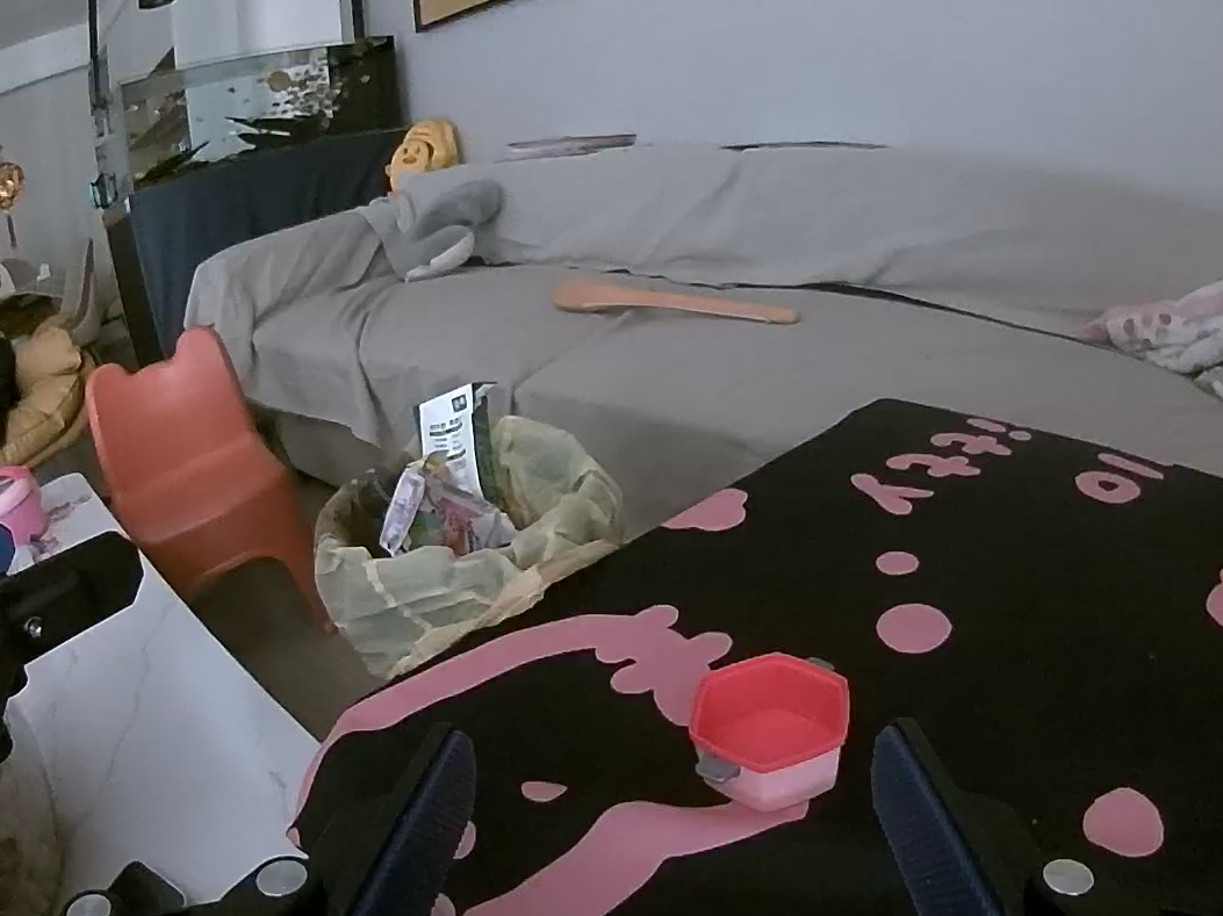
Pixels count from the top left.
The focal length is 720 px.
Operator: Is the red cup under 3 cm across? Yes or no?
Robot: no
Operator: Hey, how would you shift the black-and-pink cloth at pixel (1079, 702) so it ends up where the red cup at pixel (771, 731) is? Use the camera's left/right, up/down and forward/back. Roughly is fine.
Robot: left: 16 cm, then down: 0 cm, then back: 2 cm
